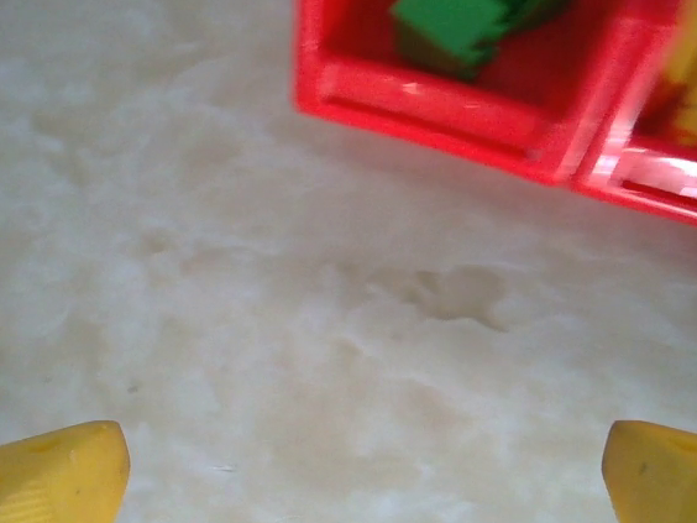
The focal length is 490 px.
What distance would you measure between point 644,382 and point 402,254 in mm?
117

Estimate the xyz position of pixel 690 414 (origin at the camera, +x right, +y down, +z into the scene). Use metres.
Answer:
(0.143, 0.064, 0.197)

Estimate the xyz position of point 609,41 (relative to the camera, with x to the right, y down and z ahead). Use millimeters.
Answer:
(86, -73, 156)

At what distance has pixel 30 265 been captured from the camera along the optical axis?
0.801ft

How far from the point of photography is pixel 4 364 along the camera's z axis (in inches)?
9.26

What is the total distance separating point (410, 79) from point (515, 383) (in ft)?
0.442

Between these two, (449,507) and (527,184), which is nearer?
(449,507)

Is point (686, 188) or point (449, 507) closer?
point (686, 188)

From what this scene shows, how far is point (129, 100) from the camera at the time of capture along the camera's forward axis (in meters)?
0.256

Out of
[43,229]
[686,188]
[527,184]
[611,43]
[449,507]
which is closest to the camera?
[611,43]

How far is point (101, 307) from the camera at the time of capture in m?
0.235

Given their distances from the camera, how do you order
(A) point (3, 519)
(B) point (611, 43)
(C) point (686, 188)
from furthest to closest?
(C) point (686, 188) > (B) point (611, 43) > (A) point (3, 519)

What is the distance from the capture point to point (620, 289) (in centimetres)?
21.0

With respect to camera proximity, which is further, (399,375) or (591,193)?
(399,375)

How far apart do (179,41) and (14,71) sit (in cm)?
9.4

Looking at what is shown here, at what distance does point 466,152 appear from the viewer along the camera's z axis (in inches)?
7.93

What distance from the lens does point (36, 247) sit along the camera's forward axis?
0.246 metres

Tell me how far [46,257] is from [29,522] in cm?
20.7

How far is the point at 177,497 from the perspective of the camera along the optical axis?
0.214m

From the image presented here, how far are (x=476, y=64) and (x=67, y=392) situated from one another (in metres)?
0.241

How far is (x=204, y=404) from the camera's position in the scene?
0.723 ft

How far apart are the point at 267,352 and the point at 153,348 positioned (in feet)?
0.178

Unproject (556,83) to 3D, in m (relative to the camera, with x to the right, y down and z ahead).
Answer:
(0.099, -0.084, 0.226)
